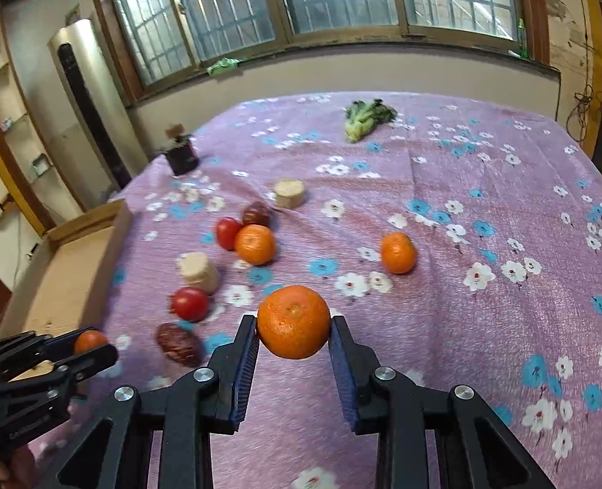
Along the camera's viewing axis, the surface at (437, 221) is 244 millimetres out.
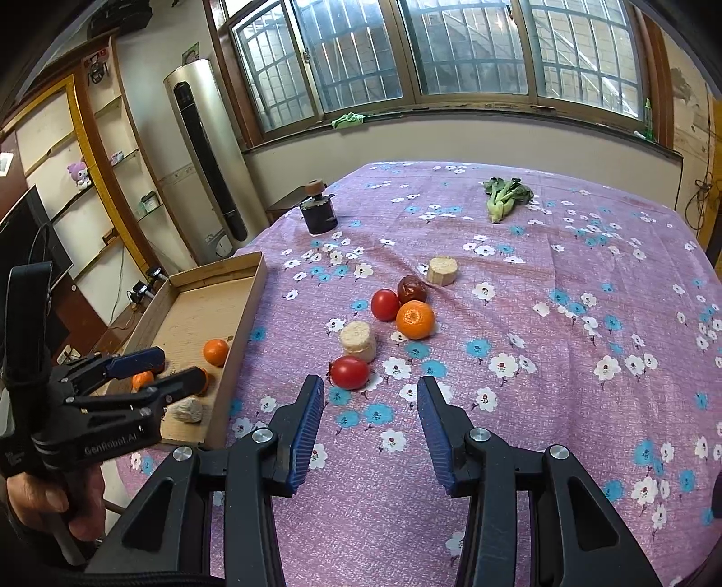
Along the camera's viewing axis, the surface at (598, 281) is 257 millimetres out.
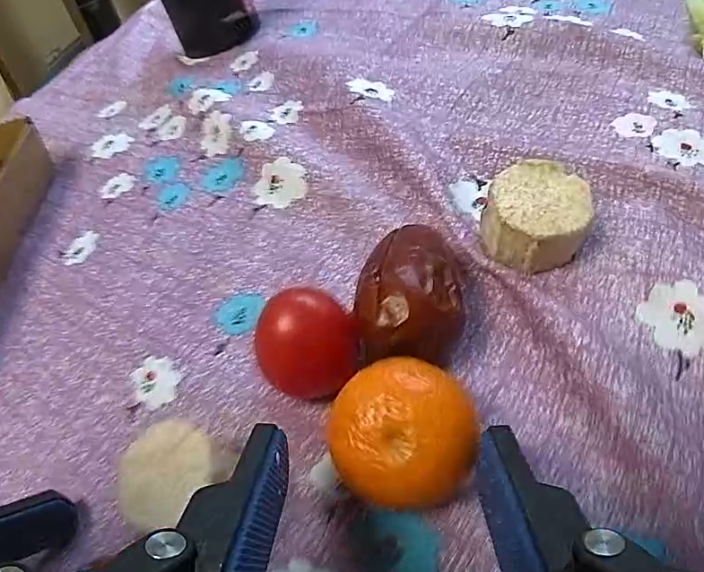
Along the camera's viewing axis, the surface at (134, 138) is 288 millimetres out.
